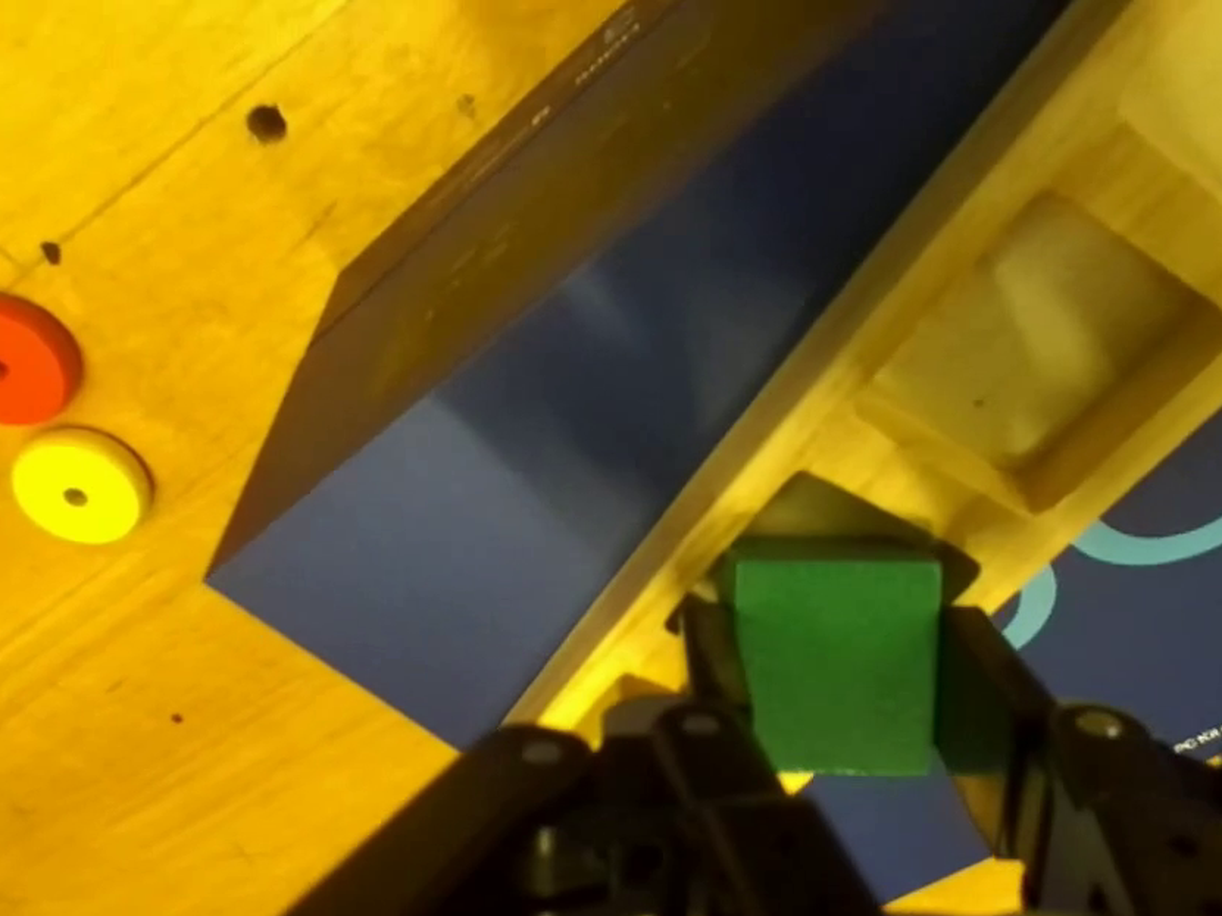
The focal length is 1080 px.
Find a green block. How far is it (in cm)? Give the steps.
Pixel: (833, 597)
Edge pixels: (823, 772), (833, 542)
Span in pixels = √((833 - 823)² + (772 - 542)²) = 230 px
Actual span ≈ 3.6 cm
Depth = focal length × actual span / span in pixels = 1080 × 3.6 / 230 = 16.9 cm
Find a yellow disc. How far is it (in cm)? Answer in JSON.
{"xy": [81, 480], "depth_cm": 31.6}
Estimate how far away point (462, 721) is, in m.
0.216
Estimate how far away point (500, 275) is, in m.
0.182
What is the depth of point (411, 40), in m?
0.250
